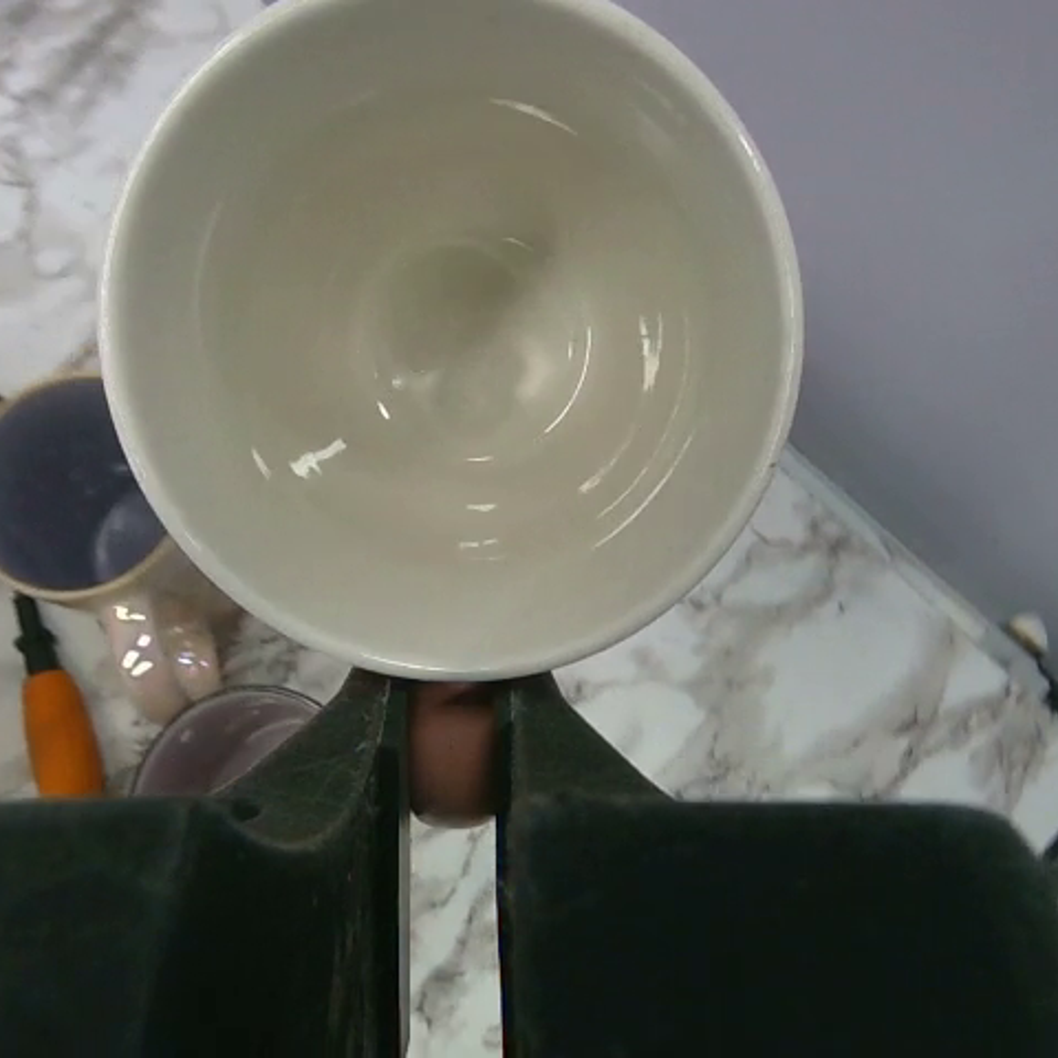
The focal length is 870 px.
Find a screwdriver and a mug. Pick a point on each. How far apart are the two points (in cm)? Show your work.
Screwdriver: at (60, 737), depth ≈ 37.5 cm
Mug: at (60, 519), depth ≈ 34.4 cm
Gap in the image plane ≈ 9.6 cm
Depth gap = 37.5 − 34.4 = 3.1 cm
Straight-line distance = √(gap in the image plane² + depth gap²) = √(9.6² + 3.1²) = 10.1 cm
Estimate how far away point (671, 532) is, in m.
0.11
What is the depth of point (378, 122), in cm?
11.3
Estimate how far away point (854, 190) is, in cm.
33.1
